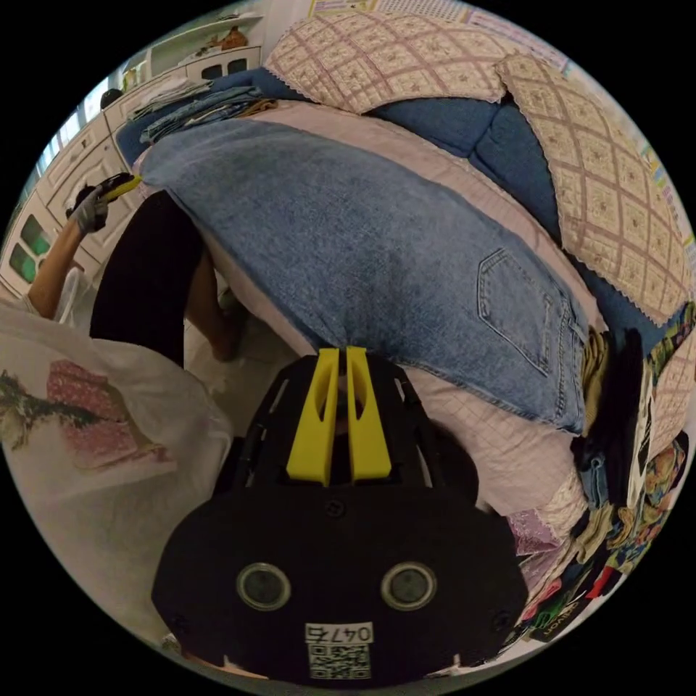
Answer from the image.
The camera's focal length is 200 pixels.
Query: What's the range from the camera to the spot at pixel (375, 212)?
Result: 0.255 m
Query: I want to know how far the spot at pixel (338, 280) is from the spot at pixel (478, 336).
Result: 0.189 m
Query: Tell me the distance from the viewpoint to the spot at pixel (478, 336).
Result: 0.230 m
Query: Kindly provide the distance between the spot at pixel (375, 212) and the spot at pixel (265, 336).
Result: 0.675 m
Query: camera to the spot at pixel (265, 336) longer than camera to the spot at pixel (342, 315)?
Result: yes
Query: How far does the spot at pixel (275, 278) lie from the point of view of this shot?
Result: 0.239 m
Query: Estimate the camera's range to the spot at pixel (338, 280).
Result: 0.233 m
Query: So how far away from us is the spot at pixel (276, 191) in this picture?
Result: 0.248 m
